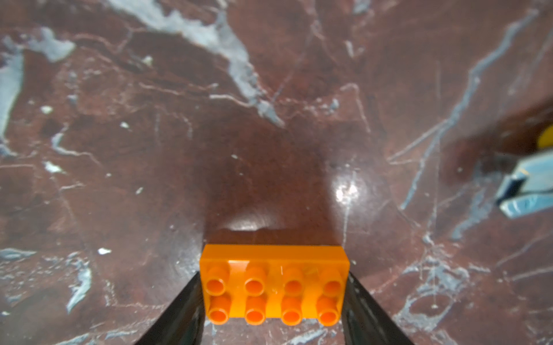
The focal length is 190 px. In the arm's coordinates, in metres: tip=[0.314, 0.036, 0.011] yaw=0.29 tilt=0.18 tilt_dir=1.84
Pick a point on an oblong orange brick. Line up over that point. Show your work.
Oblong orange brick: at (274, 286)
Going straight down, the gripper lands at: (273, 280)
Offset right in the picture ~ 0.000 m
Offset up in the picture ~ 0.004 m
Picture right, in the arm's axes = (cos(yaw), sin(yaw)) = (cos(0.29), sin(0.29)) = (0.958, 0.286)
Picture up, in the arm's axes = (-sin(yaw), cos(yaw)) = (-0.286, 0.958)
Move = offset right * picture right + offset up * picture up = 0.000 * (0.958, 0.286) + 0.004 * (-0.286, 0.958) = (-0.001, 0.004) m
Goal = tip + move = (0.314, 0.036) + (-0.001, 0.004) = (0.313, 0.040) m
Distance to move = sqrt((-0.001)**2 + 0.004**2) = 0.004 m
Lined up already (within 0.02 m)? 0.004 < 0.02, so yes
